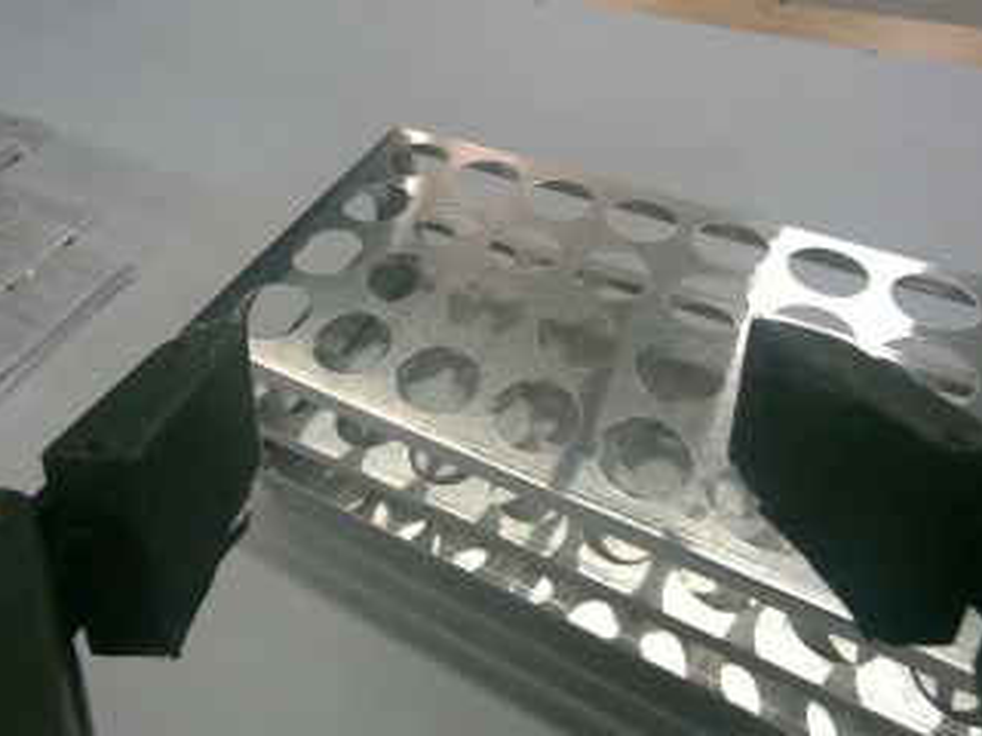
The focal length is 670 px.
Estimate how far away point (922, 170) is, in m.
0.300
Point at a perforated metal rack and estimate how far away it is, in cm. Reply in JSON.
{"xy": [498, 305], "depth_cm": 15.8}
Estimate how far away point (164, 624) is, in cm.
7.2
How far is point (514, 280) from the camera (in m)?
0.162
